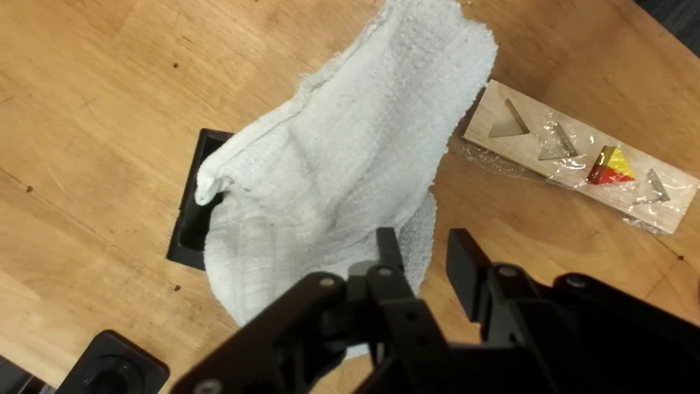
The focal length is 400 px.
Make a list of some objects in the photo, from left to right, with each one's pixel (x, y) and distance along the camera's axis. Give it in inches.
- wooden puzzle board: [508, 122], 13.5 in
- yellow red triangular block: [611, 167], 13.2 in

